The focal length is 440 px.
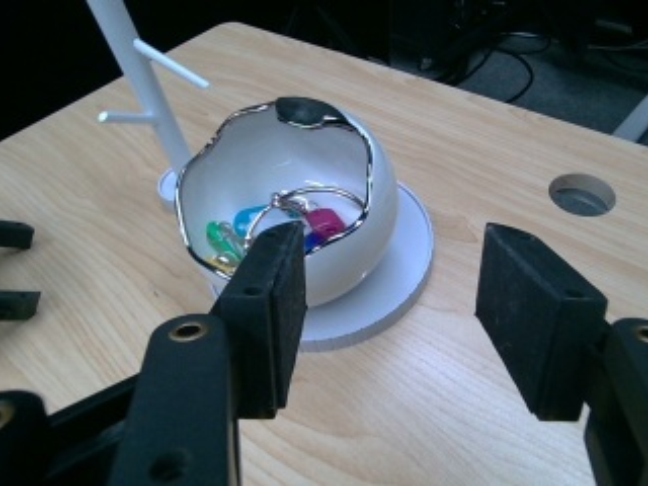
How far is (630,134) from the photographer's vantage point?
1241mm

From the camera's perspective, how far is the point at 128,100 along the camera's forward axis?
0.541 m

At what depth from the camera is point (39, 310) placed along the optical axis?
0.350 m

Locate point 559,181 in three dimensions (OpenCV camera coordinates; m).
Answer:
(0.197, -0.052, 0.353)

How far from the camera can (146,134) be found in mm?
485

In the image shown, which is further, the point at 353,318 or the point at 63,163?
the point at 63,163

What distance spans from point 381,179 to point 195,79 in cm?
16.0

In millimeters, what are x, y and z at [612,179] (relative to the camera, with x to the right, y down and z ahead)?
(234, -52, 339)

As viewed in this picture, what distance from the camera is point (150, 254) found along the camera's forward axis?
0.368 m

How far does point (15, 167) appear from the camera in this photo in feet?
1.589

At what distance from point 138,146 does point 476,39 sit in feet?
4.916

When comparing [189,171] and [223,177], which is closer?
[189,171]

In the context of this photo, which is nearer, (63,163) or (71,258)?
(71,258)

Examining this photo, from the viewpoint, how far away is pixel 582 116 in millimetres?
1370

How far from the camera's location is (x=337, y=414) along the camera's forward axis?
25.8 centimetres

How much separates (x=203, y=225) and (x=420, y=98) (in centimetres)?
27.5

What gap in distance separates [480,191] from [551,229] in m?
0.064
